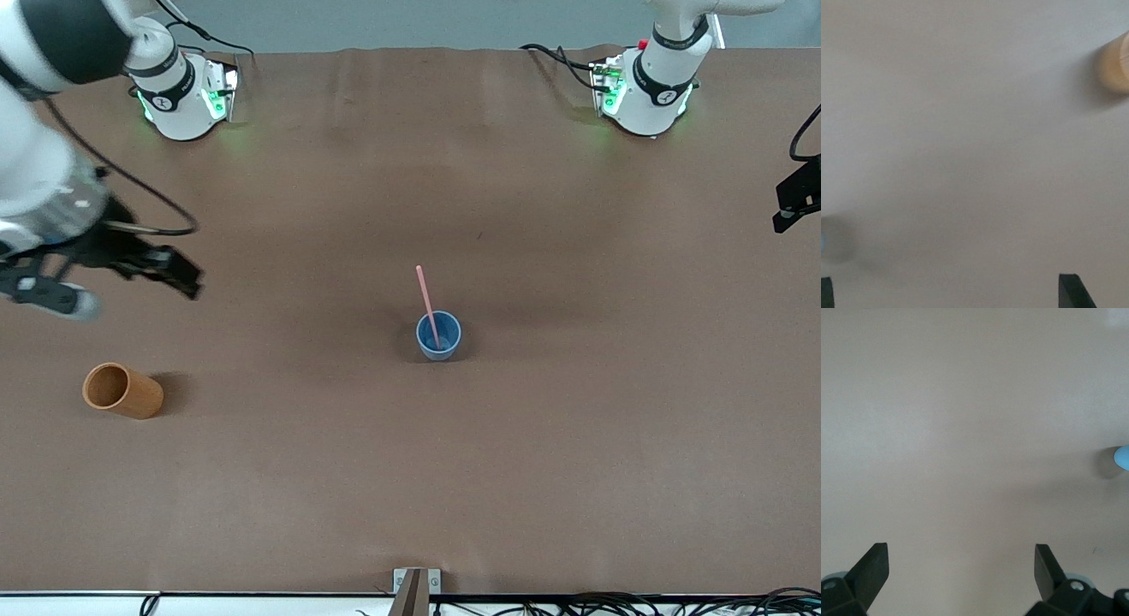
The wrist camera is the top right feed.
Seen from the camera, the surface at (x=823, y=137) lies at a depth of 23.7 in.
Measured from the camera, the surface at (x=1028, y=231) is 23.3 in away.
Looking through the camera, the surface at (x=943, y=0) is about 21.7 in away.
Seen from the camera, the surface at (x=925, y=15) lies at a depth of 21.9 in.
In camera coordinates, the surface at (x=963, y=16) has a depth of 21.7 in.
Seen from the camera, the surface at (x=870, y=215) lies at a depth of 24.2 in.
